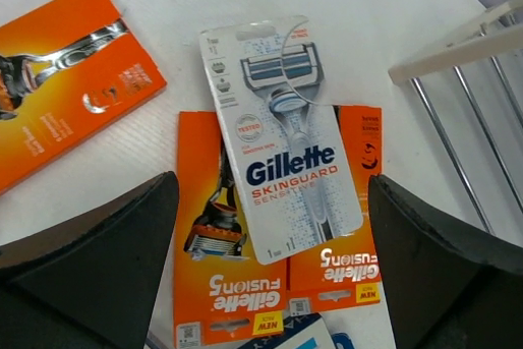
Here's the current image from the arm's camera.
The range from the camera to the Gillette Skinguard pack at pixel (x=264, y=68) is 13 inches.
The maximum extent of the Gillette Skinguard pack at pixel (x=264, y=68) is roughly 8 inches.
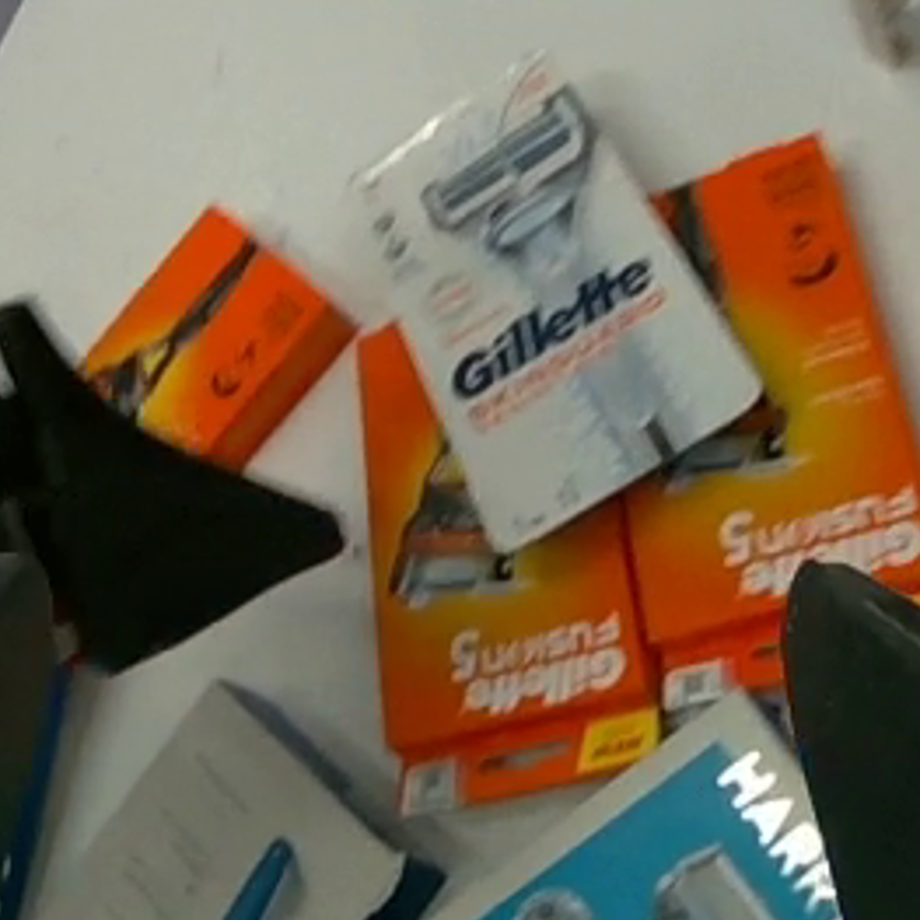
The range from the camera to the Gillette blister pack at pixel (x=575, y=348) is 19 inches.
